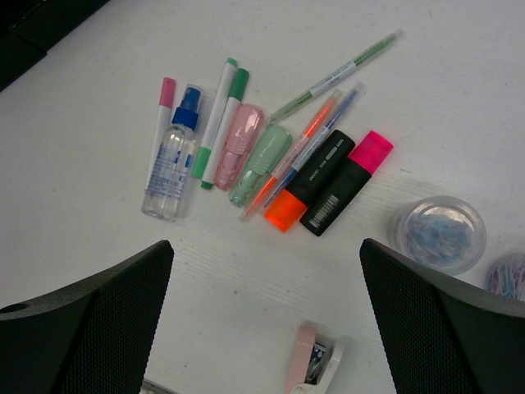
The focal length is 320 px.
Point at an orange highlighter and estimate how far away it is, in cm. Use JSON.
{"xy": [281, 170], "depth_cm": 30.2}
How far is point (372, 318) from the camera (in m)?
0.289
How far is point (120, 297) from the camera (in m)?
0.098
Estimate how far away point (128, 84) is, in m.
0.341
